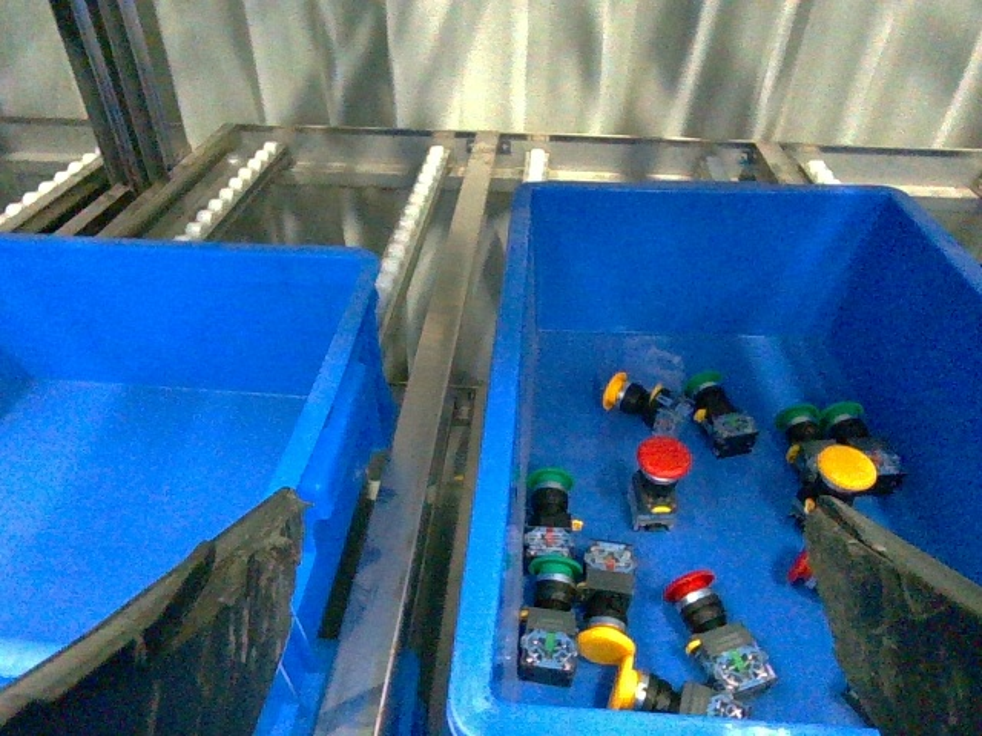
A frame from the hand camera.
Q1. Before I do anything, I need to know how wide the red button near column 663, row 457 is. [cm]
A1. 4.1

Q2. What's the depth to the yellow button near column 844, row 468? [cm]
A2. 46.7

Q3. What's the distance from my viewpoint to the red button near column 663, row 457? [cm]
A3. 47.3

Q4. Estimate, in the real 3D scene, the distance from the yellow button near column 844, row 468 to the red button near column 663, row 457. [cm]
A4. 13.9

